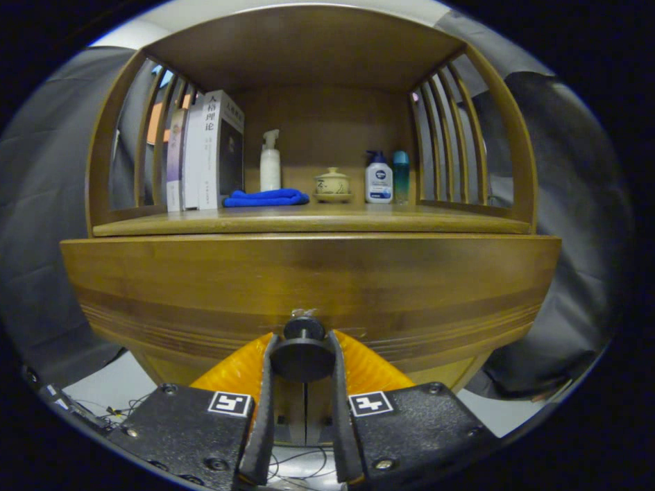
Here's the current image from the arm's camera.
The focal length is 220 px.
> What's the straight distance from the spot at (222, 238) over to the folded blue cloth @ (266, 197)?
0.249 metres
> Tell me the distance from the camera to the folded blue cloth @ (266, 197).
0.355 metres
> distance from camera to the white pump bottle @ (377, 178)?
0.458 metres
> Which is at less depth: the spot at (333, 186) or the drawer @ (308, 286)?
the drawer @ (308, 286)
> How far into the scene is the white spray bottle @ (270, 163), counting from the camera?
0.434 metres
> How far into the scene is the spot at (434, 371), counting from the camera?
0.167 metres
